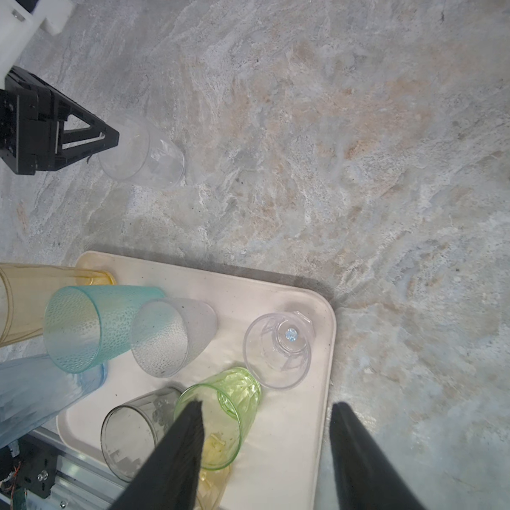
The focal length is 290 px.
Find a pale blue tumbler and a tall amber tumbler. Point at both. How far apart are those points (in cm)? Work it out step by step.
Pale blue tumbler: pixel (4, 397), depth ≈ 29.1 cm
Tall amber tumbler: pixel (4, 293), depth ≈ 28.3 cm
Gap across the image ≈ 10.1 cm
Depth gap = 29.1 - 28.3 = 0.8 cm
Straight-line distance = √(gap across the image² + depth gap²) = √(10.1² + 0.8²) = 10.1 cm
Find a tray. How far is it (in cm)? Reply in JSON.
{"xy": [276, 466], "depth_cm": 33.2}
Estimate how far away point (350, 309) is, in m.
0.313
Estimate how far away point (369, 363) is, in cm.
30.5
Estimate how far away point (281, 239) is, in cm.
34.0
